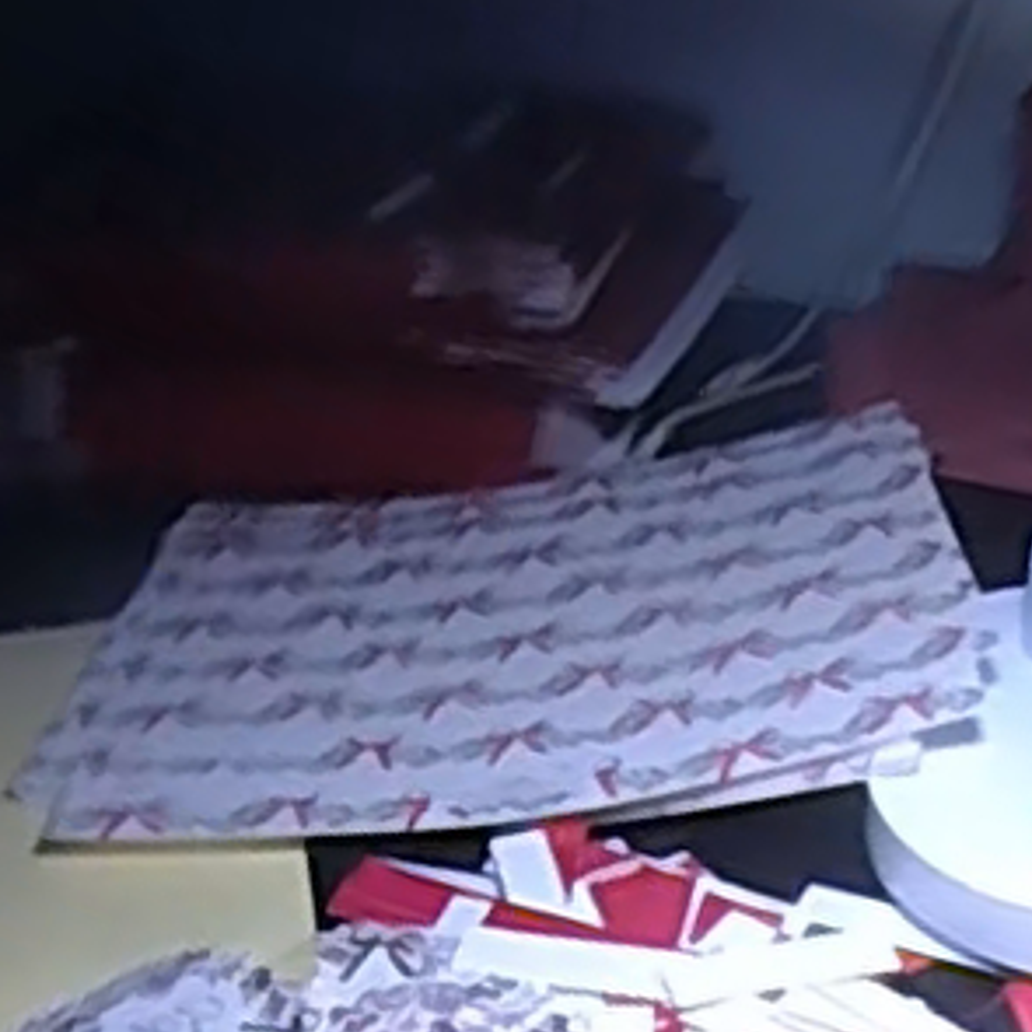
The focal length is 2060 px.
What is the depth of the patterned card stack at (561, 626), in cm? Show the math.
Edge pixels: (21, 768), (983, 625)
Physical size ~ 29.8 cm
Apparent size = sqrt((983 - 21)**2 + (768 - 625)**2) = 973 px
Distance from the camera = focal length * physical size / apparent size = 2060 * 29.8 / 973 = 63.1 cm
